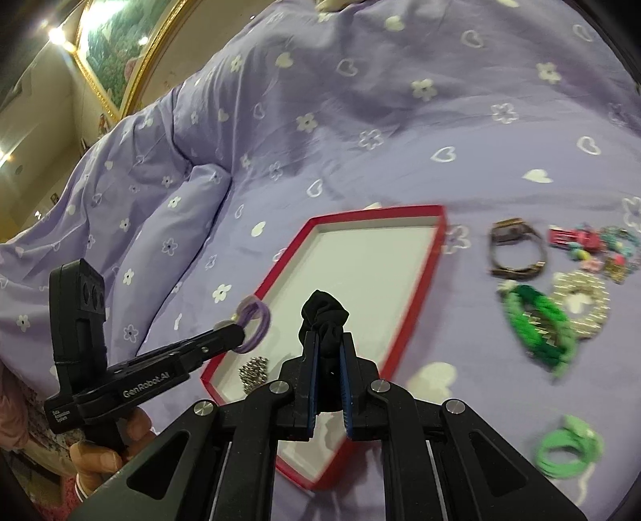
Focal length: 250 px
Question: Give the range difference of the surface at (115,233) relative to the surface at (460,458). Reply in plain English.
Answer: Around 20.0 inches deeper.

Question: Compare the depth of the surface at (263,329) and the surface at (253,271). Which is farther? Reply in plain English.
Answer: The surface at (253,271).

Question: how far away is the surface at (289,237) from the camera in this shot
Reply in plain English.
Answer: I'd estimate 15.9 inches.

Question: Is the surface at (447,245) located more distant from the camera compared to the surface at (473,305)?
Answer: Yep.

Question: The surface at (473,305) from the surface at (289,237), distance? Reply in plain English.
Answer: Best guess: 12.0 inches.

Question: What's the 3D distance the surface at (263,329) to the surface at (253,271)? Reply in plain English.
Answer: Approximately 8.6 inches.

